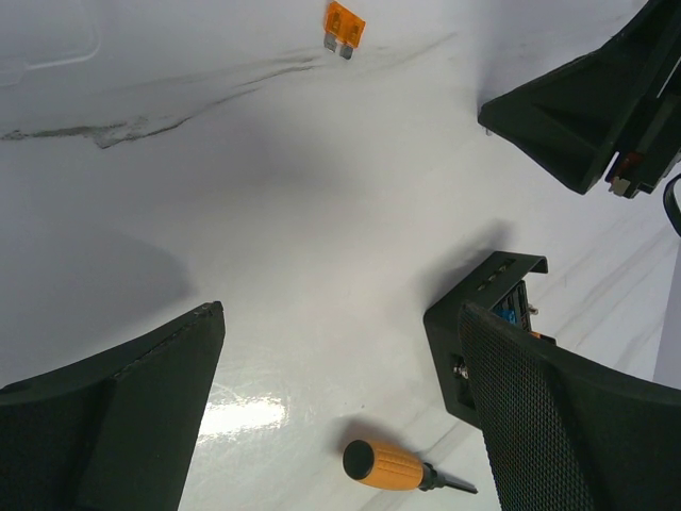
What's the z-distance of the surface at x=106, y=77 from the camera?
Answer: It's 133 millimeters away.
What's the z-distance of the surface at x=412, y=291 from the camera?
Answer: It's 239 millimeters away.
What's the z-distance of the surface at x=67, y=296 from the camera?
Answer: It's 135 millimeters away.
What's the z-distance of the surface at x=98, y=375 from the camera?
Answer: It's 82 millimeters away.
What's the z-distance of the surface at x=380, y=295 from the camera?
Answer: It's 223 millimeters away.
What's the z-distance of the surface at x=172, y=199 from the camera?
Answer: It's 151 millimeters away.
